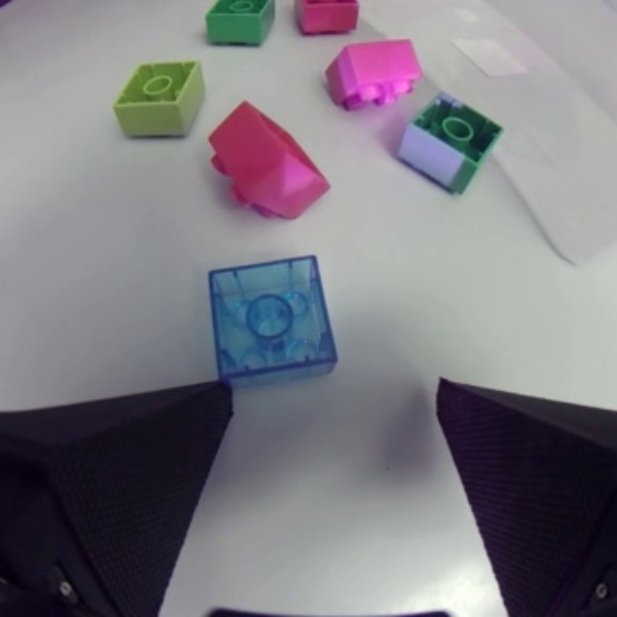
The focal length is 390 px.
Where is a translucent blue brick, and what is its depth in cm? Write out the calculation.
Pixel: (269, 309)
Endpoints: (215, 330), (325, 313)
Size in the image = √((325 - 215)² + (330 - 313)²) = 111 px
True size ≈ 3.3 cm
Depth = focal length · true size / size in the image = 390 · 3.3 / 111 = 11.6 cm
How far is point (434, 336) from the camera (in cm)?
13.0
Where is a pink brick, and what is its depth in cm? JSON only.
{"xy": [376, 71], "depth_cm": 14.1}
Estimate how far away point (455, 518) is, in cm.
10.6
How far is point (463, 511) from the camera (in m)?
0.107
